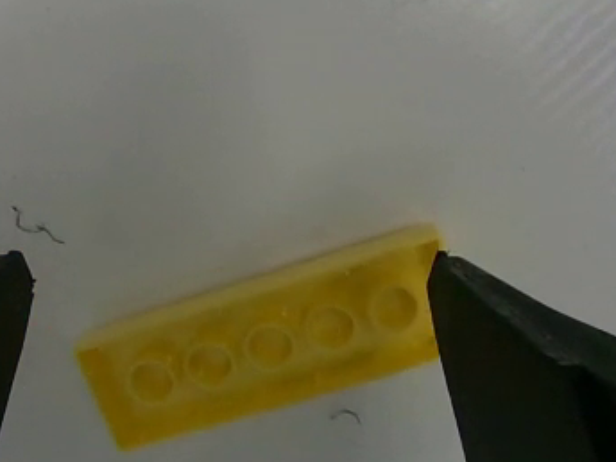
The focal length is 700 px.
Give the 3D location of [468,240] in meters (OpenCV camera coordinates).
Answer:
(0.039, 0.002, 0.176)

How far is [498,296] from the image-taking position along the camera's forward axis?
0.395ft

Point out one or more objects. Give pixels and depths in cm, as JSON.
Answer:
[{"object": "flat yellow plastic lego plate", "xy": [264, 357], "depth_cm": 17.4}]

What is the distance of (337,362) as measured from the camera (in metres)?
0.174

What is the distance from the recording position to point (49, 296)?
0.180 meters

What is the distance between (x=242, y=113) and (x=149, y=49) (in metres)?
0.027

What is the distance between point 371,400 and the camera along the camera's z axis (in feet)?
0.621

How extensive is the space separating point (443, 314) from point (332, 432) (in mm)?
63

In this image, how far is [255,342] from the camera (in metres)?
0.174

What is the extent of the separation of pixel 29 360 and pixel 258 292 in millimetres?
67

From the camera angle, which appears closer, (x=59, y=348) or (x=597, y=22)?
(x=597, y=22)

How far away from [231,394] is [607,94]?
115mm

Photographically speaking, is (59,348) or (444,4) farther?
(59,348)

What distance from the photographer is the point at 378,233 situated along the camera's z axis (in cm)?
17.5

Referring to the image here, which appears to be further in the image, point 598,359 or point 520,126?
point 520,126

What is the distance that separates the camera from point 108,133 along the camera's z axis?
167mm

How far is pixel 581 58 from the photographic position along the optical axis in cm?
16.2

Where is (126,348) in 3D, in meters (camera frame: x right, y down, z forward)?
(-0.046, 0.029, 0.176)
